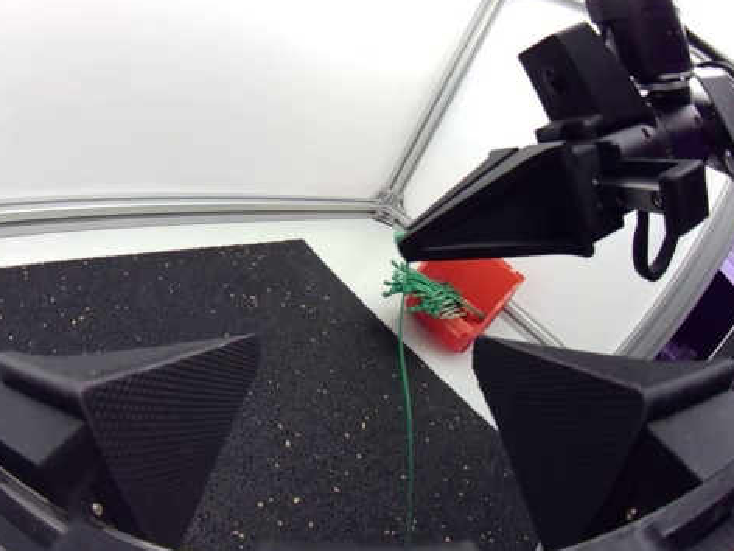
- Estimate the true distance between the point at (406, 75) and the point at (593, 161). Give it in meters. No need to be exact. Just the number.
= 0.70
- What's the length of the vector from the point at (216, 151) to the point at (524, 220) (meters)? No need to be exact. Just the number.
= 0.53
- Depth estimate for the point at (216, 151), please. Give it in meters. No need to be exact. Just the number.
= 0.52
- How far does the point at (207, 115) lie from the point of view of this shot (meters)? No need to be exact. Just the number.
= 0.47
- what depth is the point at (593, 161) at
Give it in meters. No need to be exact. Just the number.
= 0.12
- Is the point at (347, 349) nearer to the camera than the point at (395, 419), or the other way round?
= point at (395, 419)
